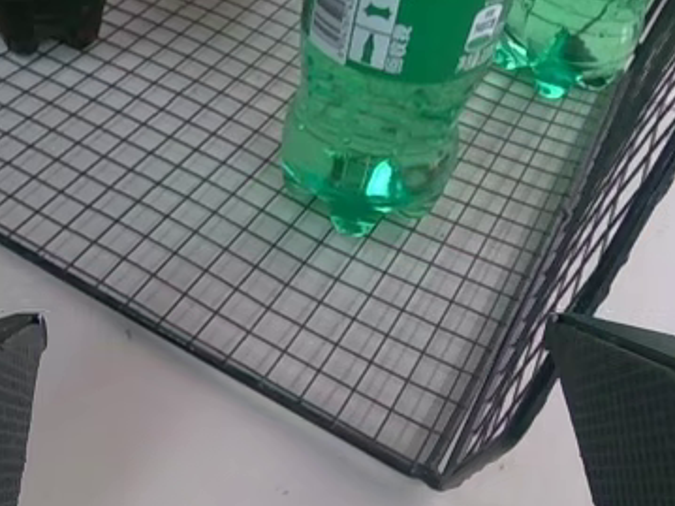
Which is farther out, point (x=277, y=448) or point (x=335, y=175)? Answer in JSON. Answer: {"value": "point (x=335, y=175)"}
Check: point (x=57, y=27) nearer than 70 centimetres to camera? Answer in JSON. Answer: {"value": true}
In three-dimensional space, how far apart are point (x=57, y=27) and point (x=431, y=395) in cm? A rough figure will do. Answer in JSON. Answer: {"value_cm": 22}
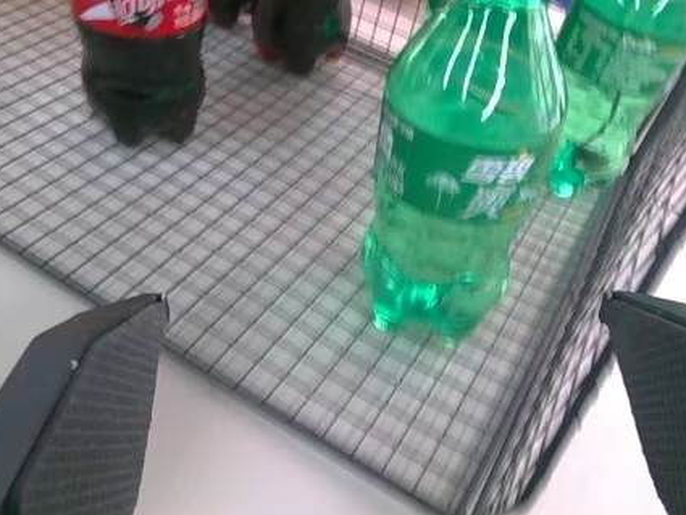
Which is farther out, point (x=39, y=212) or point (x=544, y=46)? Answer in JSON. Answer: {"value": "point (x=39, y=212)"}
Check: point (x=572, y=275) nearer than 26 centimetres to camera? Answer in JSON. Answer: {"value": false}
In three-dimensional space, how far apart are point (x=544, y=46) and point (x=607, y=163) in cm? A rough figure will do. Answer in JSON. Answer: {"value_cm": 19}
